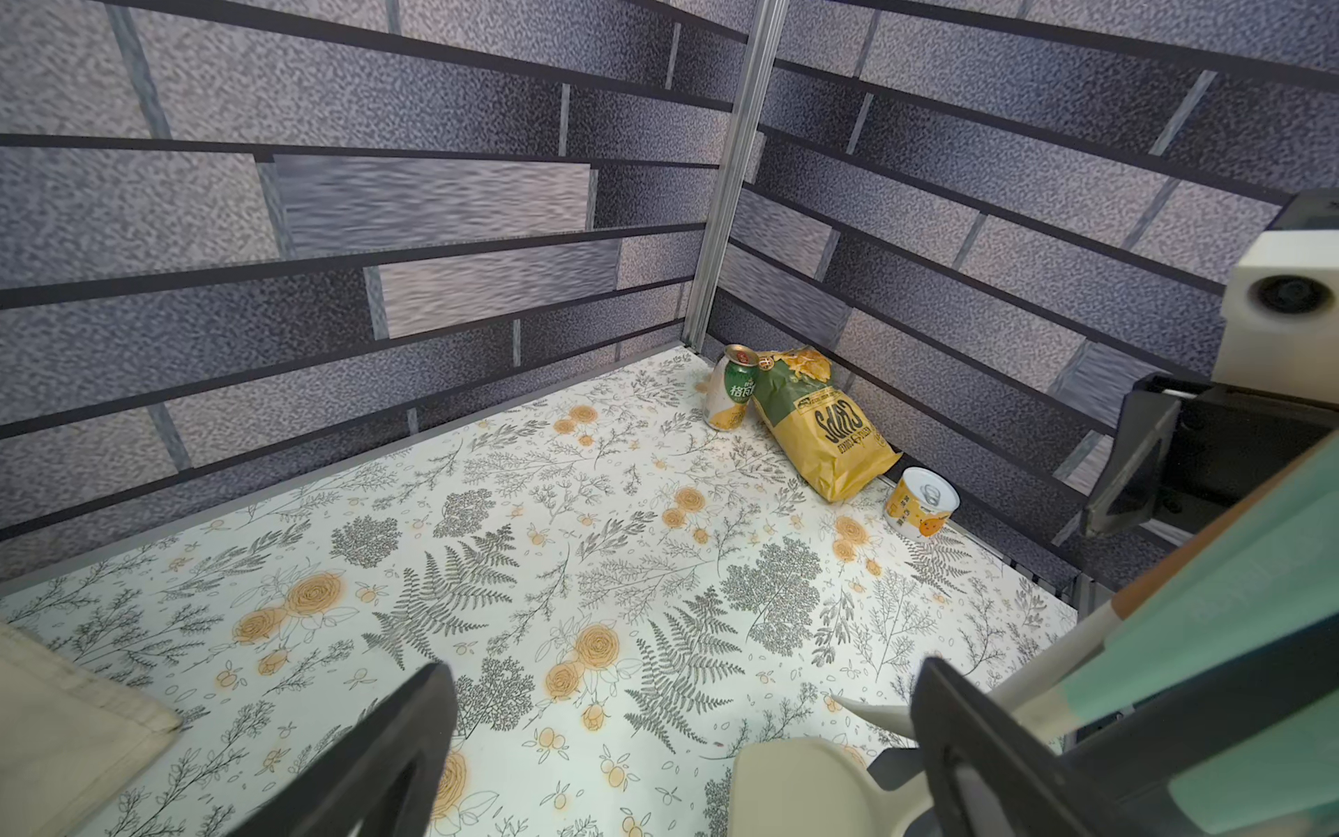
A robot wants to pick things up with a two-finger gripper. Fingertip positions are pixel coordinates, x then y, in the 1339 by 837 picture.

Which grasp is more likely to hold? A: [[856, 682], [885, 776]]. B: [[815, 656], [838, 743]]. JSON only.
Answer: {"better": "A", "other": "misses"}

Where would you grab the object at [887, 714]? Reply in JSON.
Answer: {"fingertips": [[865, 690], [879, 767]]}

